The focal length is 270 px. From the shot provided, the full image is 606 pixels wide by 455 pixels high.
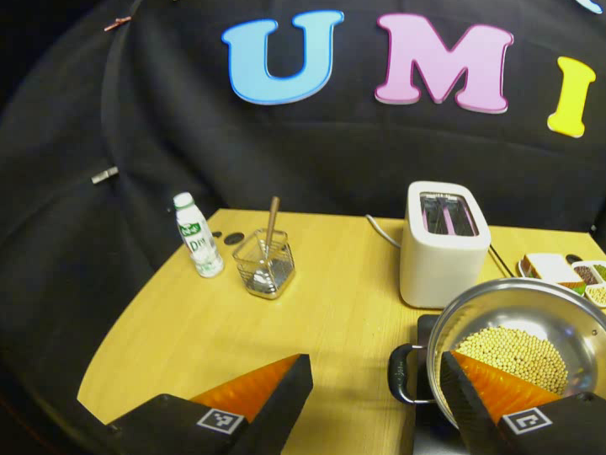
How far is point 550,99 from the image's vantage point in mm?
433

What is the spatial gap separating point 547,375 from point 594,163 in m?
0.856

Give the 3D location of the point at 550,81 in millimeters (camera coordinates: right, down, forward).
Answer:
(616, -486, 399)

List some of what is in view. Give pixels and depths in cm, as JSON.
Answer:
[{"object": "tabletop", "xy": [191, 349], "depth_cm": 39.8}, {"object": "white toaster", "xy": [442, 244], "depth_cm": 32.5}]

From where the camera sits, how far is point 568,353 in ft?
0.588

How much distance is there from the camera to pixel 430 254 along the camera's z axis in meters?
0.340

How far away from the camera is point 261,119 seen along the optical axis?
0.708 m

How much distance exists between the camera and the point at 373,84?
1.938 feet

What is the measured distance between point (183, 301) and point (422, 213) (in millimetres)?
493

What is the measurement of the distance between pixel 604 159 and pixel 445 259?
33.47 inches

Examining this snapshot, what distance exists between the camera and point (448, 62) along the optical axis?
49.3cm

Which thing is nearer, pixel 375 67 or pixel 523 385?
pixel 523 385

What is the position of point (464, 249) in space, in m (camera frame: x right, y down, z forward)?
(0.211, 0.033, 0.316)

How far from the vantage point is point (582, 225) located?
2.015 feet

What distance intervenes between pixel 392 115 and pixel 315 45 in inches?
12.11

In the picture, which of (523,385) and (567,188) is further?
(567,188)

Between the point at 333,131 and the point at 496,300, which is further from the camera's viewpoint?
the point at 333,131

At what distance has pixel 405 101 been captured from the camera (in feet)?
1.954
